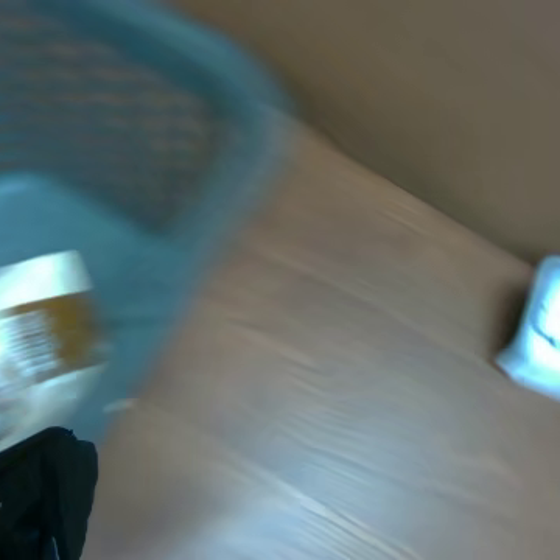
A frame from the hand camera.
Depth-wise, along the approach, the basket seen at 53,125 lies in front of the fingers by 362 millimetres.
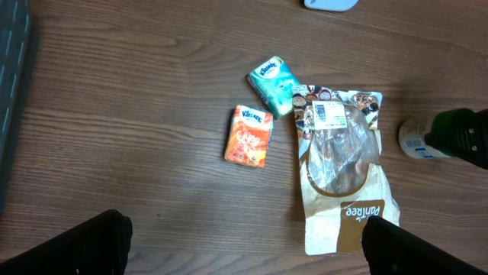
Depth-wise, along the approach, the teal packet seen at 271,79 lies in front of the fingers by 268 millimetres.
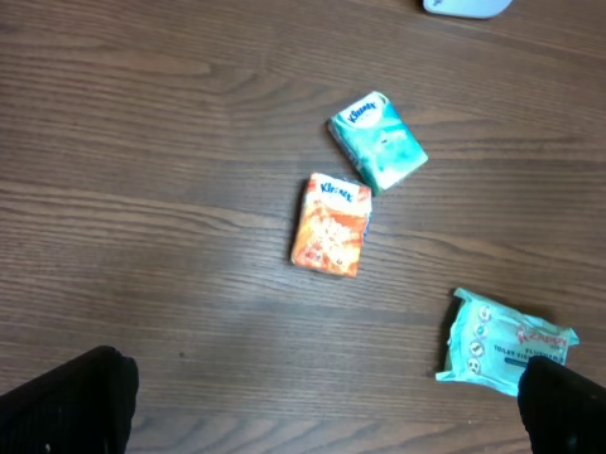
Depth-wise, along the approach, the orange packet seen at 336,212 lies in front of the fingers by 221 millimetres.
